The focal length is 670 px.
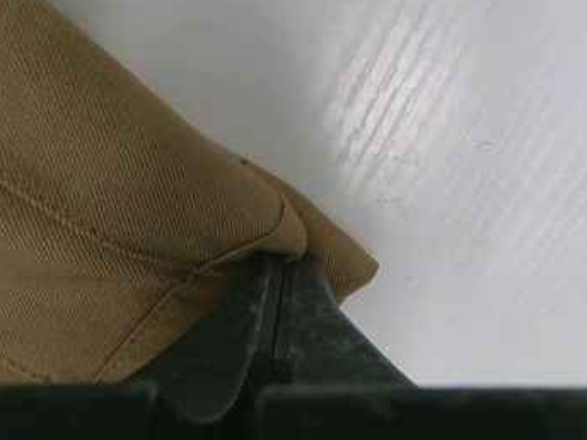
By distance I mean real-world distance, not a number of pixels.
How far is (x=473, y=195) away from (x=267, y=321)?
6.9 centimetres

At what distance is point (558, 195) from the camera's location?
5.98 inches

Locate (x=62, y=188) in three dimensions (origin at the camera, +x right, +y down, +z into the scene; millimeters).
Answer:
(-45, -6, 132)

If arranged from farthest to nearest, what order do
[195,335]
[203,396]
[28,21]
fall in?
[28,21]
[195,335]
[203,396]

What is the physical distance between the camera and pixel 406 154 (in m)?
0.144

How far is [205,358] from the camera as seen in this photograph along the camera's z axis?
87 mm

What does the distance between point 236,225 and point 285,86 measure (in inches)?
1.19

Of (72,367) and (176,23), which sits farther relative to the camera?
(72,367)

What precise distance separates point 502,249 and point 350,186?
0.041 m

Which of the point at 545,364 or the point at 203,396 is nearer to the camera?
the point at 203,396

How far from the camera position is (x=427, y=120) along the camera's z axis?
141 mm

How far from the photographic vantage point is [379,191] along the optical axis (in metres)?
0.148

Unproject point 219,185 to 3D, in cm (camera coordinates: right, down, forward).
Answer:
(-1.5, -0.7, 13.5)

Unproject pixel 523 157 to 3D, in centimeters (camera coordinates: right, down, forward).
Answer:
(5.1, -1.4, 14.7)

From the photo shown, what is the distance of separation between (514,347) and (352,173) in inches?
2.64

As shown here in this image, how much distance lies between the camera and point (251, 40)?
13.0cm

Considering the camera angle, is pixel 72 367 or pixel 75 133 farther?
pixel 72 367

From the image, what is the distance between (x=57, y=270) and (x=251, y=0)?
0.068m

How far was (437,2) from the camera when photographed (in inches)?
5.09

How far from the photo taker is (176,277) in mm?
143

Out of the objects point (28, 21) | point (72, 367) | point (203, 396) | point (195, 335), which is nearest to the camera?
point (203, 396)

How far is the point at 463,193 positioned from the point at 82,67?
0.085 m

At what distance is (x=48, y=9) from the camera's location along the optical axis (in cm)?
12.0
